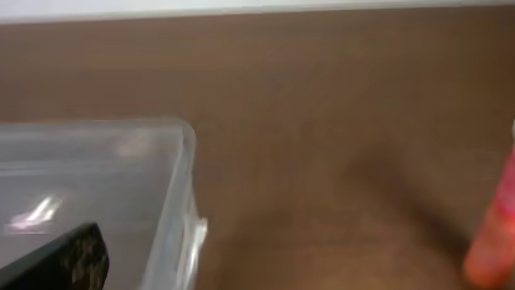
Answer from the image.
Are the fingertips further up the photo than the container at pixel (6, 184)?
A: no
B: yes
A
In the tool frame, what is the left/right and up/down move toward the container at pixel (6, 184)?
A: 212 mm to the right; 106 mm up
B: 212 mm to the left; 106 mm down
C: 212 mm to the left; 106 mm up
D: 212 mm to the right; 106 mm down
B
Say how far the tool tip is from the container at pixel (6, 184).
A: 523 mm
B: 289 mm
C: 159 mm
B
